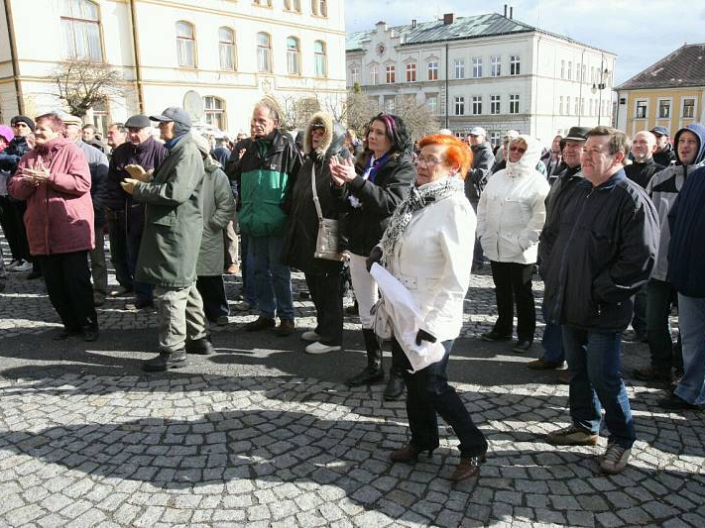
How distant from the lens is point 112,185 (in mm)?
7043

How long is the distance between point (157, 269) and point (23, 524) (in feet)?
7.53

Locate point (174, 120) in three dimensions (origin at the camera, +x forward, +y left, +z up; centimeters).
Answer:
(502, 153, 123)

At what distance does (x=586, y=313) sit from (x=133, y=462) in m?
2.85

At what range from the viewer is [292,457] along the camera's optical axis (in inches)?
141

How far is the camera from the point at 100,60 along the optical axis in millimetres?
28221

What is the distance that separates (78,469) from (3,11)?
29836 millimetres

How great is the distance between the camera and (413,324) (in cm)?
302

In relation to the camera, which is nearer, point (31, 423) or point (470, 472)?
point (470, 472)

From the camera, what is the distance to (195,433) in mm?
3902

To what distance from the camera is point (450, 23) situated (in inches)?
2436

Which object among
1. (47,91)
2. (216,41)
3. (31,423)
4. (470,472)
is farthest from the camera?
(216,41)

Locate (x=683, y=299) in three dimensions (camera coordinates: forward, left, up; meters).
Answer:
(4.08, -2.36, -0.25)

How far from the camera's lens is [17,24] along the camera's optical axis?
26.7 metres

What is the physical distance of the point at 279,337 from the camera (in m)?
5.91

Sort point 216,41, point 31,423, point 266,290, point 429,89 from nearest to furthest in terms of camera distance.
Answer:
point 31,423 → point 266,290 → point 216,41 → point 429,89

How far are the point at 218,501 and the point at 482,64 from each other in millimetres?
60582

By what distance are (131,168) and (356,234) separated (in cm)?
198

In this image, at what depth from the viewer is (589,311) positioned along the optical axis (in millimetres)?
3312

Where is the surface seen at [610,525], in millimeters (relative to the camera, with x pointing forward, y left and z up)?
(2901, -1306, -1325)

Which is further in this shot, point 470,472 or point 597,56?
point 597,56

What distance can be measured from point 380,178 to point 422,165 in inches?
51.2

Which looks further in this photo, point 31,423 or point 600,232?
point 31,423
